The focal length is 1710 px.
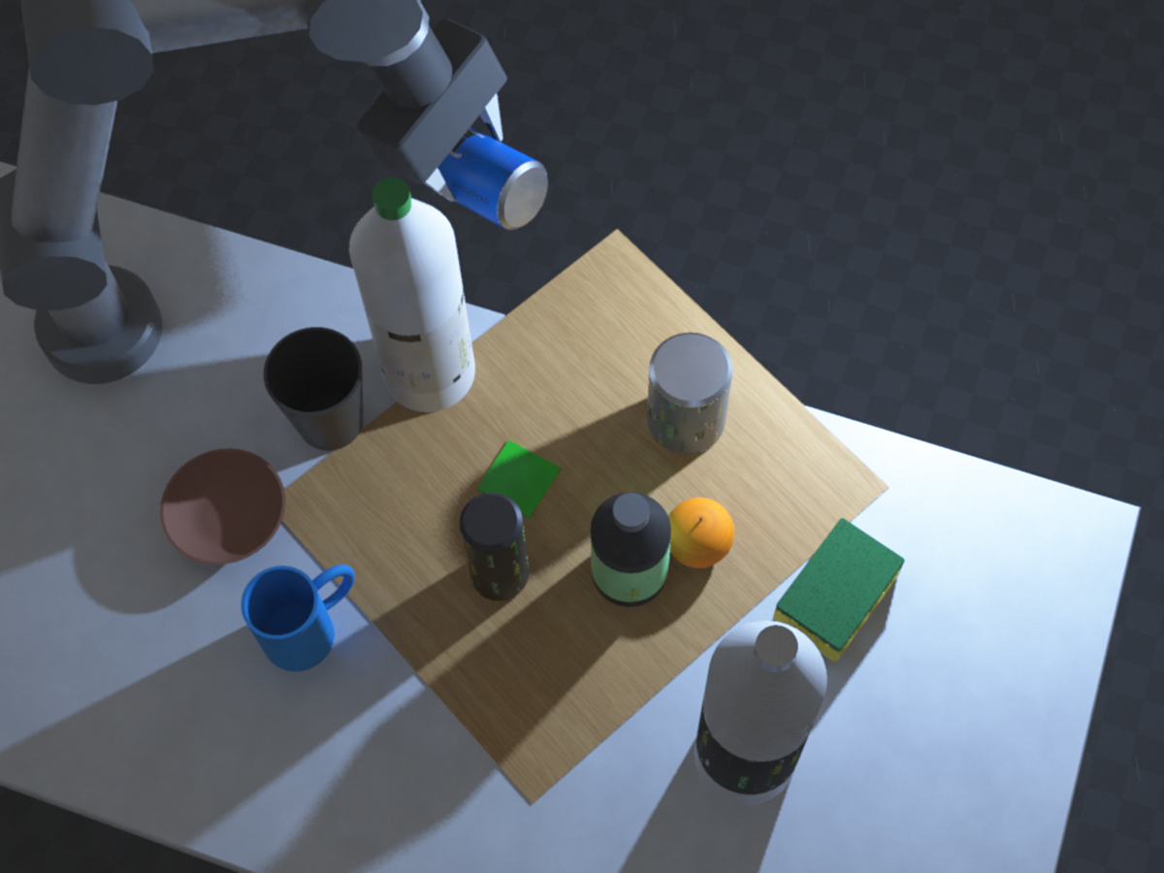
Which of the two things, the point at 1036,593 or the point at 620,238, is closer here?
the point at 1036,593

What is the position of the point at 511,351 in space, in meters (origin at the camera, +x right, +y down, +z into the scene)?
(-0.068, -0.082, 1.640)

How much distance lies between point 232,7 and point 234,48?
134.2 centimetres

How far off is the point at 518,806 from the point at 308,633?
0.232 meters

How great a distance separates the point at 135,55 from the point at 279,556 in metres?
0.503

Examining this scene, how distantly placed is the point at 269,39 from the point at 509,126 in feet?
1.305

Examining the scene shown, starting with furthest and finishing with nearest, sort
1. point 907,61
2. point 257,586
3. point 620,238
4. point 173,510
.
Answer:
point 907,61 > point 620,238 > point 173,510 > point 257,586

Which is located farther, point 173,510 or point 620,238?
point 620,238

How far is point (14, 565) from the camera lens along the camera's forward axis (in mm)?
1559

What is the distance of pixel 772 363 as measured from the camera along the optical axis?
232.1cm

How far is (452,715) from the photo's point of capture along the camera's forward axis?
1494 mm

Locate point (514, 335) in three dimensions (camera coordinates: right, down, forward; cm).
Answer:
(-6.5, -9.8, 164.8)

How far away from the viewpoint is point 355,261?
1410 millimetres

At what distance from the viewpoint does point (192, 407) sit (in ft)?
5.322

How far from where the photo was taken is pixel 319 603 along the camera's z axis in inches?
57.03

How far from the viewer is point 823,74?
251.8cm

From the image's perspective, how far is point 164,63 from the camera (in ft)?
8.347

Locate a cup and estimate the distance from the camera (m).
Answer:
[317, 385], 1.607 m
